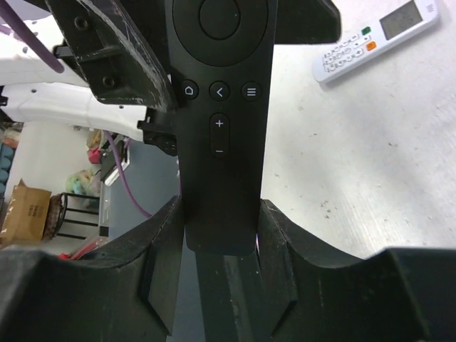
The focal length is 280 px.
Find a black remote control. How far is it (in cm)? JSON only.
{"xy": [221, 107], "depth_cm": 11.2}
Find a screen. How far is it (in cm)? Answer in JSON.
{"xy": [402, 20], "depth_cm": 31.3}
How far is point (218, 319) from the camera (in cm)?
41.8
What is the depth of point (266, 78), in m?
0.104
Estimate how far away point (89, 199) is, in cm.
301.9
